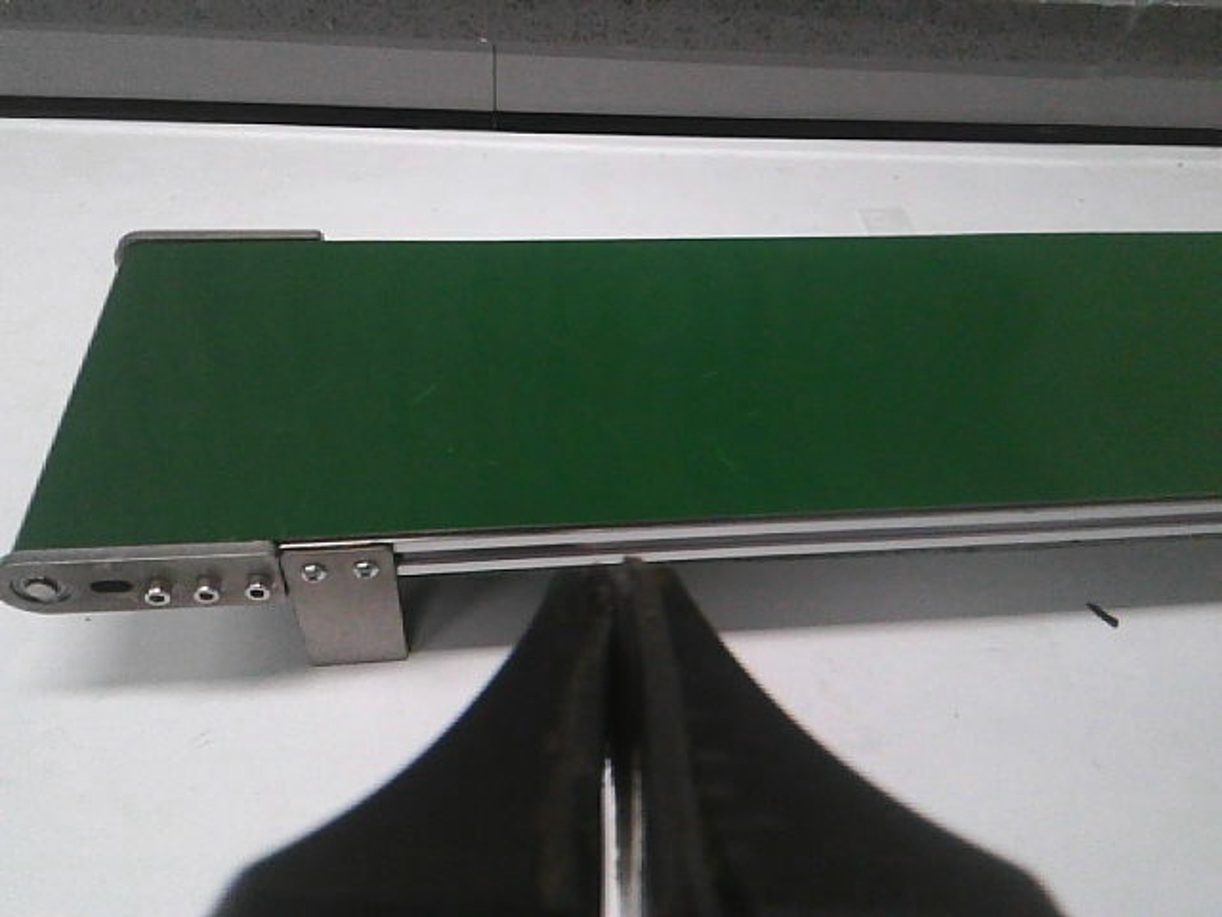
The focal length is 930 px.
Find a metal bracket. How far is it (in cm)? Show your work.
Position in the image: (340, 587)
Edge pixels: (296, 611), (397, 595)
Apparent size = sqrt((397 - 296)^2 + (611 - 595)^2) = 102 px
Real size ≈ 3.3 cm
Depth = focal length * real size / apparent size = 930 * 3.3 / 102 = 30.1 cm
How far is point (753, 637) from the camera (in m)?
0.356
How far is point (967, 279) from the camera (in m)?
0.400
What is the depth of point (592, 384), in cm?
34.1
